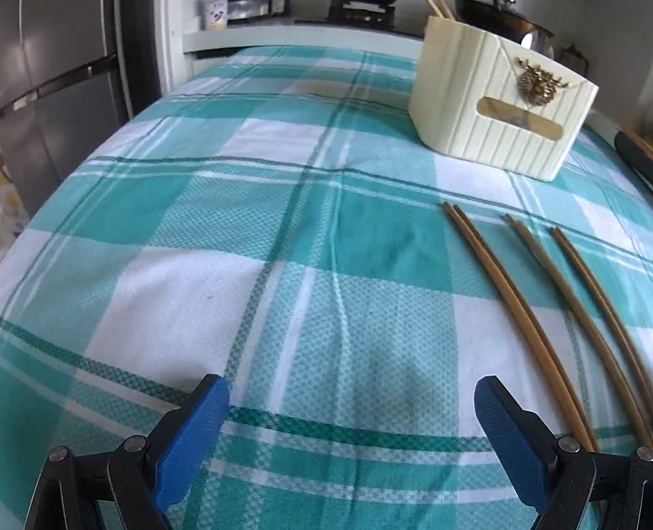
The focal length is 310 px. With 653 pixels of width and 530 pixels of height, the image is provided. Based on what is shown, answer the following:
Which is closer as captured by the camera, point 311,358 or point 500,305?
point 311,358

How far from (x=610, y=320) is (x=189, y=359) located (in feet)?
0.839

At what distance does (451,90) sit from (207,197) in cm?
20.9

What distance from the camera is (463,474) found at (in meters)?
0.094

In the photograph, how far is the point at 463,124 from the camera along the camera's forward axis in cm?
23.4

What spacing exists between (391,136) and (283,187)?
0.132 meters

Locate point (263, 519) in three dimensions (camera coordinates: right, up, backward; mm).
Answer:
(-24, -88, -81)

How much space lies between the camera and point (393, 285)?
15.6 centimetres

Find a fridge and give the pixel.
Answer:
(49, 84)

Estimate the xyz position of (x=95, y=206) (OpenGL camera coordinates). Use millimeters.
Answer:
(-178, 49, -189)

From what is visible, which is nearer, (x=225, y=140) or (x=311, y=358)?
(x=311, y=358)

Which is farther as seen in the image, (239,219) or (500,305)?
(239,219)

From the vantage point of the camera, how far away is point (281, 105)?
31.1 centimetres

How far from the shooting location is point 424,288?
156mm

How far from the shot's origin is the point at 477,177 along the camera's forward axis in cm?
24.1

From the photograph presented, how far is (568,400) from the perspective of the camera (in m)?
0.109

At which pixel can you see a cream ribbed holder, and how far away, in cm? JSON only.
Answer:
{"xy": [498, 104], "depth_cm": 21.3}

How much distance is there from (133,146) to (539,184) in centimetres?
40.4

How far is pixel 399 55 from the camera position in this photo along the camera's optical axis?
55.7cm
